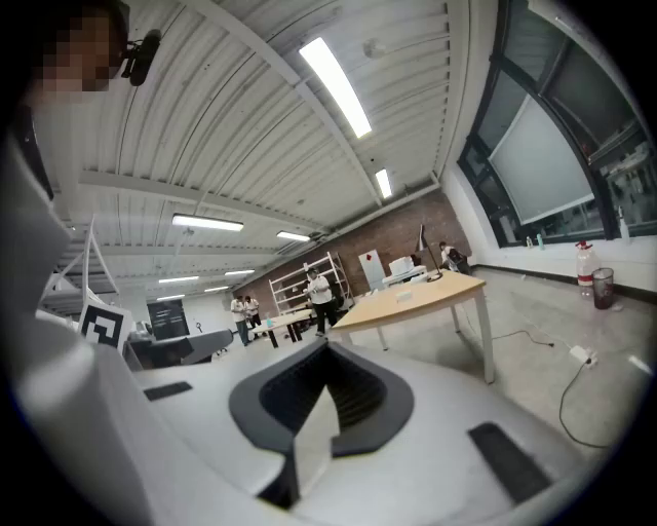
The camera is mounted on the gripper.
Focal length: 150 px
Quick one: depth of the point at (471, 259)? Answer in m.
Around 3.497 m
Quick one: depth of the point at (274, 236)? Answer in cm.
Around 450.3 cm
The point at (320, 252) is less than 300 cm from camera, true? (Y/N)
N
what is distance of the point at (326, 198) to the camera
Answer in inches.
Around 138.0 in
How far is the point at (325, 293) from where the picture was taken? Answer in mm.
Around 3151 mm
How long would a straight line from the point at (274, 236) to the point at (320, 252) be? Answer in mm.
Around 1906 mm
